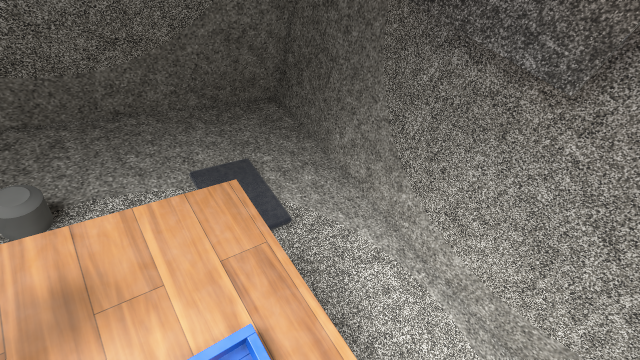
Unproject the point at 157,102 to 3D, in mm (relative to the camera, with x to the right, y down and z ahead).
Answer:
(-1183, -564, 2350)

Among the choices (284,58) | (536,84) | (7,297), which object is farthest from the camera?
(284,58)

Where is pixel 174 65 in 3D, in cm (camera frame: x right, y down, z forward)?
(-100.7, -79.3, 223.5)

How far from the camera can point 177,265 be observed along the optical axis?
0.804m

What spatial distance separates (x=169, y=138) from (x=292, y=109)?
104.3 cm

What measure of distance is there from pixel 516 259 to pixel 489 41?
3.458ft

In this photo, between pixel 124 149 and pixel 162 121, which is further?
pixel 162 121

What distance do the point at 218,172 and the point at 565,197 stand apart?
1.845 meters

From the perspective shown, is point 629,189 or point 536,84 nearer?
point 629,189

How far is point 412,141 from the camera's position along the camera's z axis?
1927 millimetres

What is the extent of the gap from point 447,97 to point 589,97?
0.590 m

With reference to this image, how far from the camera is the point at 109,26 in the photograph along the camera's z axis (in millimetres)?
1856

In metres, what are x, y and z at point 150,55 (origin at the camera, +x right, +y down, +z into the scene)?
(-1.101, -0.809, 2.097)

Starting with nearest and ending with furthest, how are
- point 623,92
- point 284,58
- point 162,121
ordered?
1. point 623,92
2. point 162,121
3. point 284,58

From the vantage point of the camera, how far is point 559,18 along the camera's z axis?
1.144m

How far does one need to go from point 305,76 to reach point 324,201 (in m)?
1.036

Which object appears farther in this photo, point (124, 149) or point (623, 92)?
point (124, 149)

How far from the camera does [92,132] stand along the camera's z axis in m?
2.087

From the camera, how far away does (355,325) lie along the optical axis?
65.40 inches

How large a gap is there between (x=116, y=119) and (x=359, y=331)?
208.2cm

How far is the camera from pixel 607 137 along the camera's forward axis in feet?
4.034

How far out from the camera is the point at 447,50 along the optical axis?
1.622 metres

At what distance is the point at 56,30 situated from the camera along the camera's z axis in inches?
68.05
